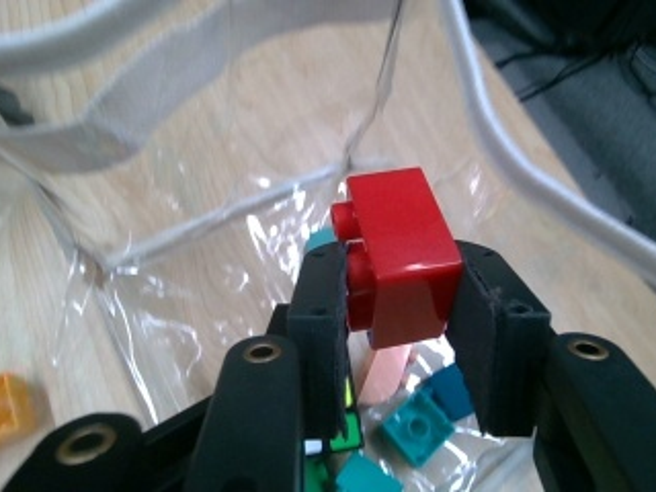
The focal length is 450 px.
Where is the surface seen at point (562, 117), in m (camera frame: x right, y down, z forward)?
(0.714, -0.390, 1.300)

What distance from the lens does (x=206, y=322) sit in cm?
28.9

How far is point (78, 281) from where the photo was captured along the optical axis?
29.1 cm

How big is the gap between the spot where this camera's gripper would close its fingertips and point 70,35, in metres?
0.097

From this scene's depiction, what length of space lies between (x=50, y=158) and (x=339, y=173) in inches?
8.90

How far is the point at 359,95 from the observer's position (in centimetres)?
38.7

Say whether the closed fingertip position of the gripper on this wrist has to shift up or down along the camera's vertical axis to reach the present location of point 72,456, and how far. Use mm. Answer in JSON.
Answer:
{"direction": "down", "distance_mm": 19}

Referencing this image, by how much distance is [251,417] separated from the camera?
56 millimetres

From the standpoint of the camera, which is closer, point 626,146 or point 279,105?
point 279,105

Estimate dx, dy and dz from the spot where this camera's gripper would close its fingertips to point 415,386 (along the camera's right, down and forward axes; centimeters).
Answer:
(4.0, 8.5, 17.6)

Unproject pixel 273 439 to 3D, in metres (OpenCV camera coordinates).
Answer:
(-0.006, 0.022, 0.052)

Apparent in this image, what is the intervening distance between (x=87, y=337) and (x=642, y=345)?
387 millimetres

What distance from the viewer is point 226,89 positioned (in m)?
0.371

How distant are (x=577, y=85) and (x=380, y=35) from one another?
4.098 ft

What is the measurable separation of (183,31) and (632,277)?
36.6 centimetres

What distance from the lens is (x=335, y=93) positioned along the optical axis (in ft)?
1.260

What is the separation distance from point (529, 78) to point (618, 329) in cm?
125.2

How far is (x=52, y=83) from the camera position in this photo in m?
0.353

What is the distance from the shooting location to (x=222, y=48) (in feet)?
0.619

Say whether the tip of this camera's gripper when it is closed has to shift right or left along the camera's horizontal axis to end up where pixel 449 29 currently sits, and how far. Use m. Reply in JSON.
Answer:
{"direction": "right", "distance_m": 0.021}

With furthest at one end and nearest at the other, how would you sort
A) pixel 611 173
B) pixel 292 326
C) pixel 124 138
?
pixel 611 173
pixel 124 138
pixel 292 326

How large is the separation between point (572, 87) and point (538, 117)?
213mm

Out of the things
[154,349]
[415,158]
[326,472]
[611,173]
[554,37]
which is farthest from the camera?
[554,37]

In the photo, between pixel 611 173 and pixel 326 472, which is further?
pixel 611 173

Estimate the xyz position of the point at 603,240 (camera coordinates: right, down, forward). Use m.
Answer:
(0.072, -0.001, 0.110)

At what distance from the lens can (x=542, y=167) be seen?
1.255 ft

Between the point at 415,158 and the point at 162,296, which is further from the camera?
the point at 415,158
